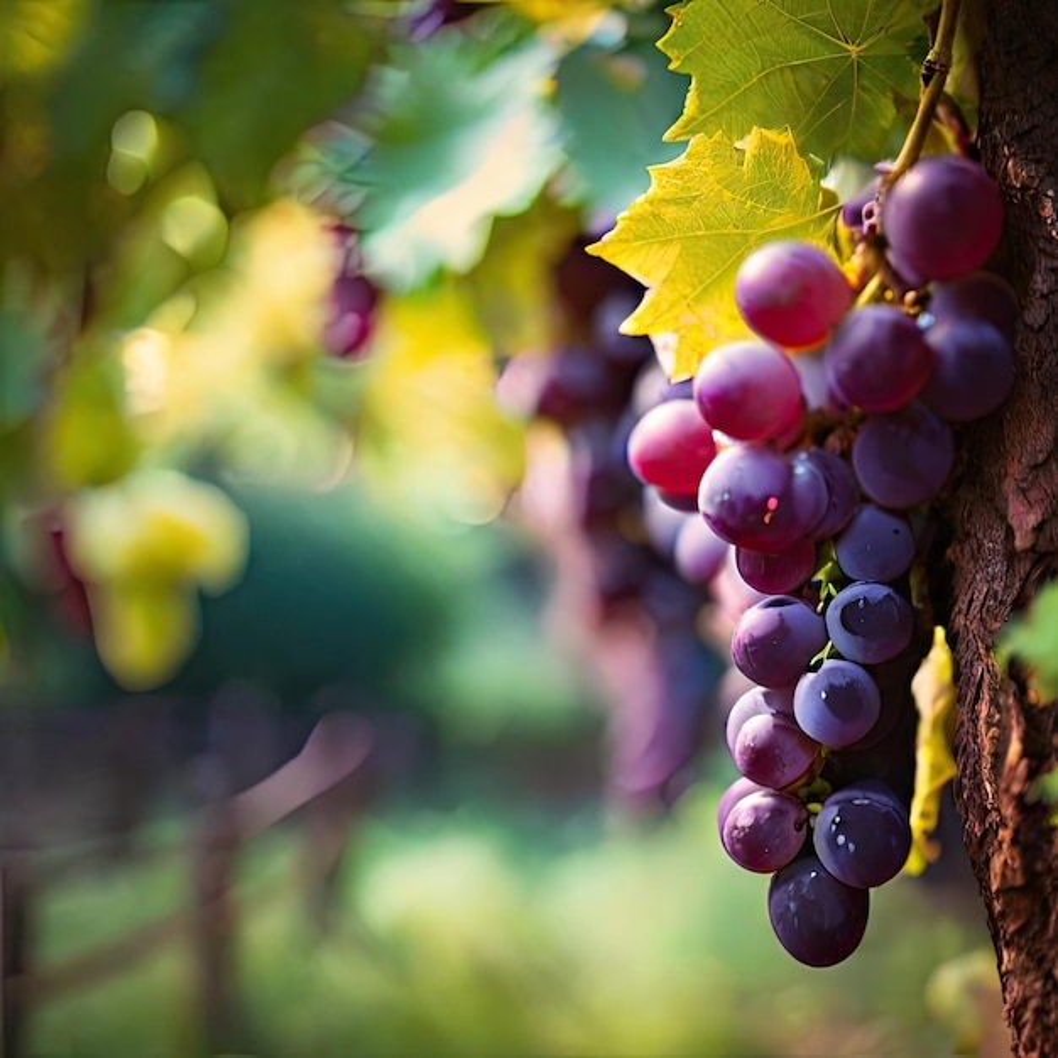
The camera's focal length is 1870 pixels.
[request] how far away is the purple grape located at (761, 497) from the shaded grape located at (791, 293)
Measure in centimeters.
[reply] 3.9 centimeters
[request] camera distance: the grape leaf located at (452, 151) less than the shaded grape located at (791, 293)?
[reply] nope
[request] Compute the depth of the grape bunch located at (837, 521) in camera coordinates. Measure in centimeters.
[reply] 36.7 centimeters
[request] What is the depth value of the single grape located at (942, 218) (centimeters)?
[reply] 34.8 centimeters
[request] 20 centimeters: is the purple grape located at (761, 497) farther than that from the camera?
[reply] yep
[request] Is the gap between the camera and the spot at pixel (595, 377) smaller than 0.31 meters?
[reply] nope
